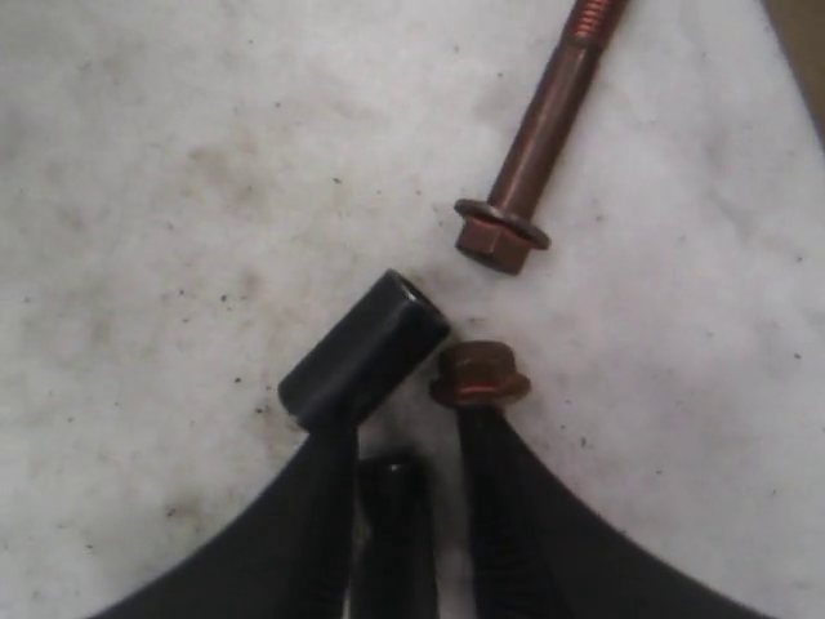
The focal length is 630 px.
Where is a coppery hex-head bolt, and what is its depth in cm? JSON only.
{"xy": [480, 373], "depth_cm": 12.6}
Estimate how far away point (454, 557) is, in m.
0.139
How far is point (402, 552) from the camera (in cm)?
12.6
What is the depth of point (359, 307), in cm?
12.3
